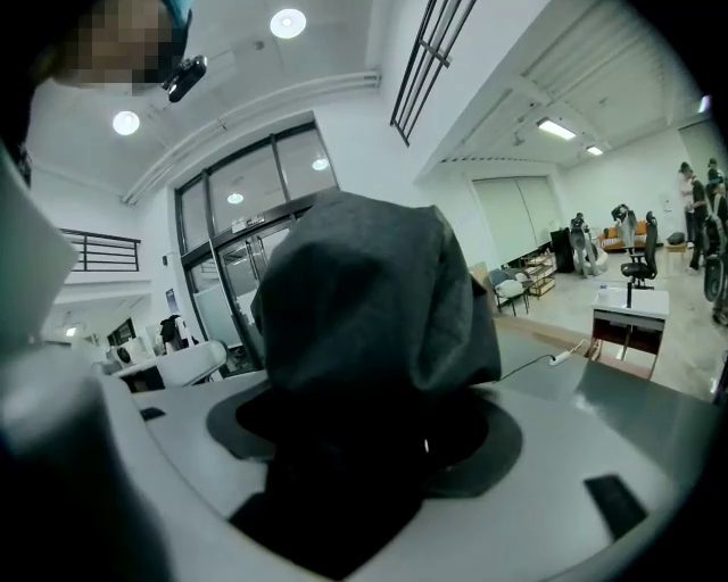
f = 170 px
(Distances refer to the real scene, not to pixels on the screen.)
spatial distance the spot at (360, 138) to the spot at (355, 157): 44 cm
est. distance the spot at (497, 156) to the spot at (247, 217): 505 cm
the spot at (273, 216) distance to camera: 267 cm
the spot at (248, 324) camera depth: 284 cm
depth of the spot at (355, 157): 248 cm
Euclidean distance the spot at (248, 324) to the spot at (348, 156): 348 cm
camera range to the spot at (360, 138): 245 cm
